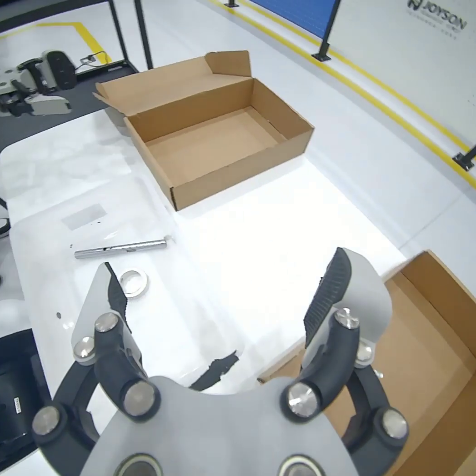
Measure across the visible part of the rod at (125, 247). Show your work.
Actual span ≈ 15.1 cm
Edge pixels: (74, 255), (166, 242)
Span in pixels = √((166 - 74)² + (255 - 242)²) = 93 px
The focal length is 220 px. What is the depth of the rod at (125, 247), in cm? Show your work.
Distance from the camera = focal length × actual span / span in pixels = 220 × 15.1 / 93 = 35.7 cm
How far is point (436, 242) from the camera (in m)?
1.14
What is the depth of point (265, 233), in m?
0.40
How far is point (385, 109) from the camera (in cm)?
164.0
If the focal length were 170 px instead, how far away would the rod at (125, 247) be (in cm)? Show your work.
Distance from the camera = focal length × actual span / span in pixels = 170 × 15.1 / 93 = 27.6 cm
